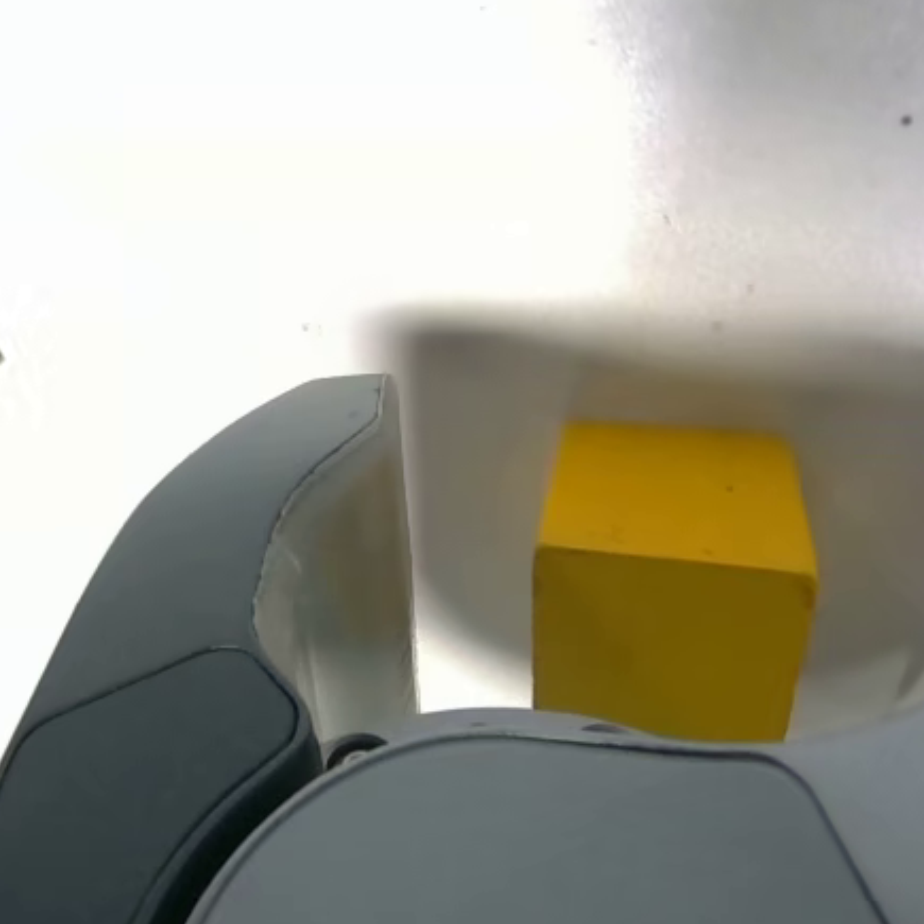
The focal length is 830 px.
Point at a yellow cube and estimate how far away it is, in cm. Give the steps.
Position in the image: (676, 583)
Edges: (533, 572), (815, 592)
Size in the image = sqrt((815 - 533)**2 + (592 - 572)**2) = 283 px
True size ~ 3.8 cm
Depth = focal length * true size / size in the image = 830 * 3.8 / 283 = 11.1 cm
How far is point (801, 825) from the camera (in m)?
0.052
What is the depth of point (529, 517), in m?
0.169
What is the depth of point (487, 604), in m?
0.185
